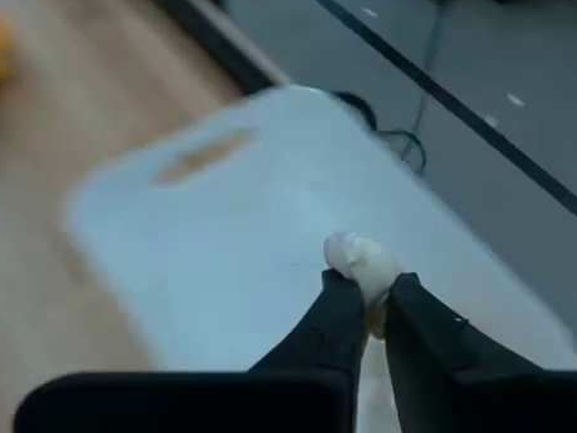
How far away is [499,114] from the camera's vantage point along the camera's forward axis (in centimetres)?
137.8

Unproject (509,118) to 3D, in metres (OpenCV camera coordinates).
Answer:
(0.775, -0.345, 1.368)

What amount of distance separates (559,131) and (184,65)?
1.46 metres

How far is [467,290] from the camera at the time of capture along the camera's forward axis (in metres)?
0.18

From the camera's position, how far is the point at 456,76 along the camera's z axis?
146.0cm

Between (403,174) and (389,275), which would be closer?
(389,275)

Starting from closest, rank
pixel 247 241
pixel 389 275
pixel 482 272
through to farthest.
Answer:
pixel 389 275, pixel 482 272, pixel 247 241

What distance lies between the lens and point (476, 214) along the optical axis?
3.899 feet

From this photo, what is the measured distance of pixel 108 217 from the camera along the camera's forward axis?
0.640 ft

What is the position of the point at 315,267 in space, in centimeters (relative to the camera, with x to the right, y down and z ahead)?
(1.7, 3.1, 24.8)

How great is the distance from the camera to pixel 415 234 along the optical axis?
0.20 meters

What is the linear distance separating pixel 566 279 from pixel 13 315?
1.27 metres

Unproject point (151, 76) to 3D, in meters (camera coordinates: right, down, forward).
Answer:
(-0.104, -0.107, 0.330)

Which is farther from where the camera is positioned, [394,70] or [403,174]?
[394,70]

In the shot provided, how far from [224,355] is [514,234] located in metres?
1.17

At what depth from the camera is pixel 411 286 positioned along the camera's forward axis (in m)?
0.09

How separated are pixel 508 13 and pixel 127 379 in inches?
81.41

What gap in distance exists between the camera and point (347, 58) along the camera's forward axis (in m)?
1.51

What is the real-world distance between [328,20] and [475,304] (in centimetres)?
165.2

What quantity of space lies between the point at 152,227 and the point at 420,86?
140.5cm

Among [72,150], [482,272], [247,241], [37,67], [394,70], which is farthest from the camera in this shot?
[394,70]

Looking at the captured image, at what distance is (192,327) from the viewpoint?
0.23 m

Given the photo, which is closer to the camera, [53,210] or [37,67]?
[53,210]
